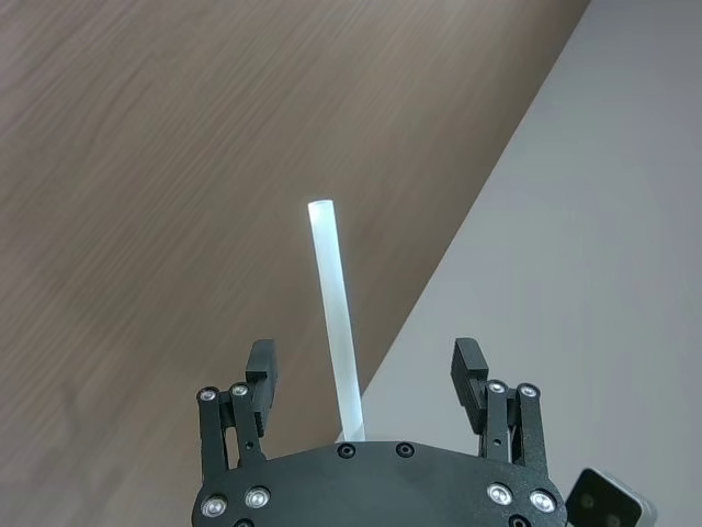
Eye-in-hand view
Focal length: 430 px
<question>How far does the camera sit from point (612, 302)?</question>
<answer>Roughly 54.1 centimetres</answer>
<question>Find the distance between point (681, 53) and the camera.</question>
<answer>Roughly 55.5 centimetres</answer>
<question>How far from the camera would you say point (411, 481) is?</question>
<answer>Roughly 11.0 centimetres</answer>
<question>Assess if point (402, 87) is at a larger distance from the camera than point (592, 281). (yes/no)</question>
<answer>No</answer>
<question>I want to know how far point (663, 399) is from the camera.</question>
<answer>Roughly 49.4 centimetres</answer>
